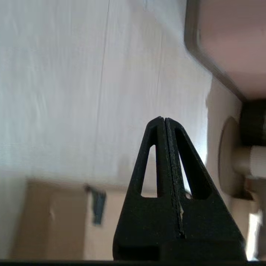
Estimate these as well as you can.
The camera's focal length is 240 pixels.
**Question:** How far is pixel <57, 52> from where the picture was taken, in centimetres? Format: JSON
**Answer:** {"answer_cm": 34.3}

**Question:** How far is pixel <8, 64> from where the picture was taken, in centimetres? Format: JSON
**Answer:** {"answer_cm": 28.7}

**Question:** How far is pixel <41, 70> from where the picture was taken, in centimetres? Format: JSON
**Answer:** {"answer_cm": 32.3}

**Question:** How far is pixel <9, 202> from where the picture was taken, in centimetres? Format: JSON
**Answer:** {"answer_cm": 29.6}

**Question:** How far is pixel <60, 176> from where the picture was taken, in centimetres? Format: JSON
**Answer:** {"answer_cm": 35.9}

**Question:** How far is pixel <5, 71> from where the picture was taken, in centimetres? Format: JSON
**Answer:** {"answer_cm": 28.5}

